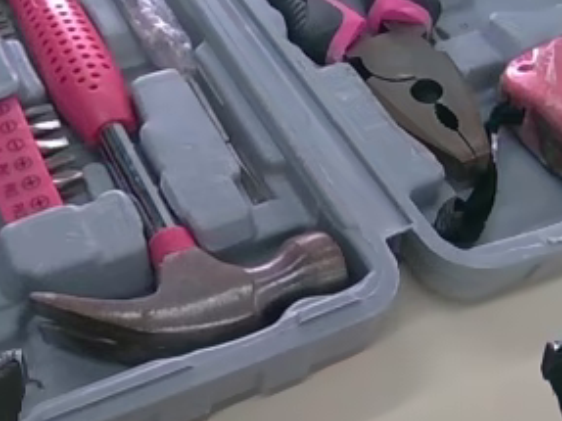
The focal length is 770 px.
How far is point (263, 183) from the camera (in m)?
0.210
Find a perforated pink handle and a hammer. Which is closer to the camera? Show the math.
Perforated pink handle: at (81, 75), depth ~ 22.7 cm
Hammer: at (206, 302), depth ~ 18.3 cm
Comparison: 18.3 < 22.7
Answer: hammer
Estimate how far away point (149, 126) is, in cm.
21.8
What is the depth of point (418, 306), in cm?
20.2
